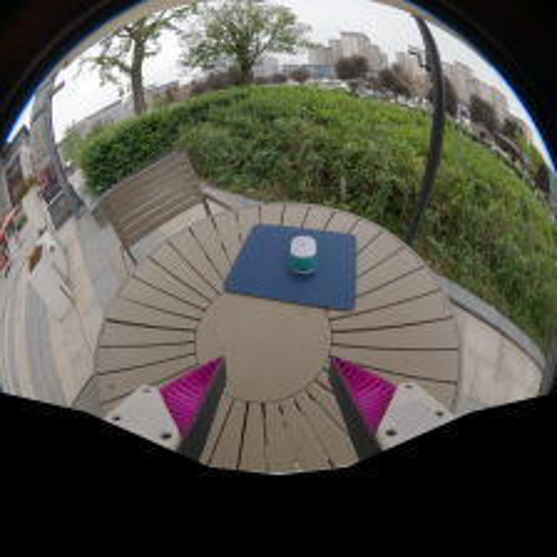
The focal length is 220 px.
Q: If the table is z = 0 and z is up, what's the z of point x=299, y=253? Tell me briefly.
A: It's 0.041m up.
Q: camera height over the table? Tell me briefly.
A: It's 0.342m up.
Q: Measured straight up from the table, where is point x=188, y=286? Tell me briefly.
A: Its height is 0.000m.
